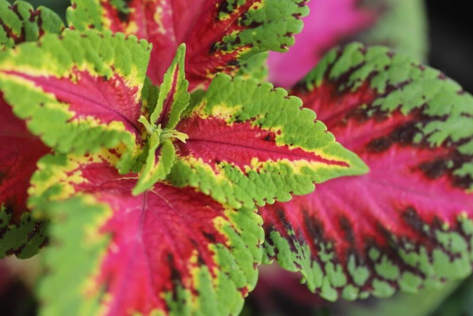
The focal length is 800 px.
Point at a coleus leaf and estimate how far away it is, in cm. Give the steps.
Location: (255, 145)
Edges: (177, 130), (363, 162)
Apparent size = √((363 − 177)² + (162 − 130)²) = 189 px
Real size ≈ 4.2 cm
Distance from the camera = focal length × real size / apparent size = 800 × 4.2 / 189 = 17.8 cm
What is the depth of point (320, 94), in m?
0.214
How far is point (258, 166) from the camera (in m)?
0.179
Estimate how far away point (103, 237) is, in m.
0.154
